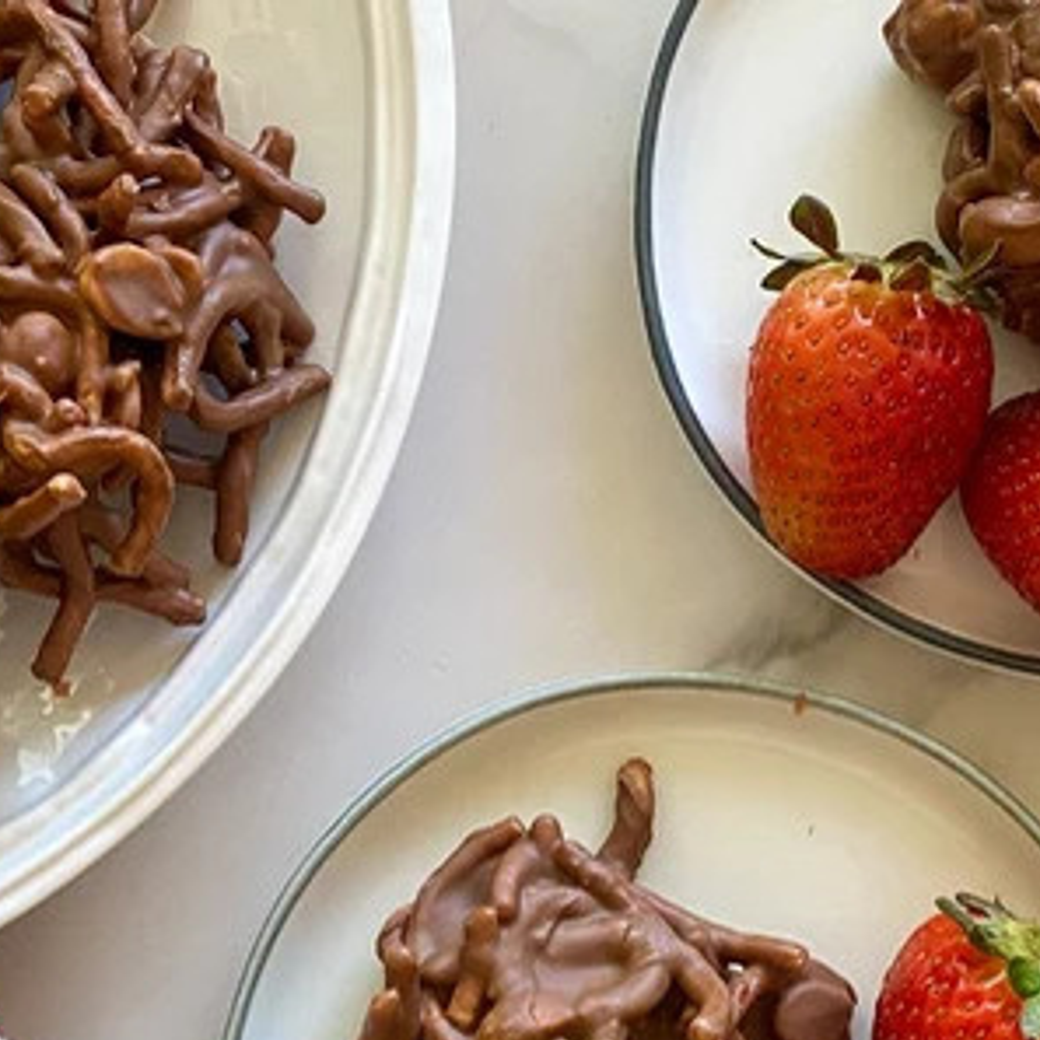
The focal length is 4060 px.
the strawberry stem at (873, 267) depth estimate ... 595 mm
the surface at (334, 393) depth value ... 608 mm
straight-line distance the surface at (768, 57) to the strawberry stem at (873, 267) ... 49 mm
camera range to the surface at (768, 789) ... 624 mm
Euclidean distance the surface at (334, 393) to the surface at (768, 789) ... 90 mm
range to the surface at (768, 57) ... 626 mm
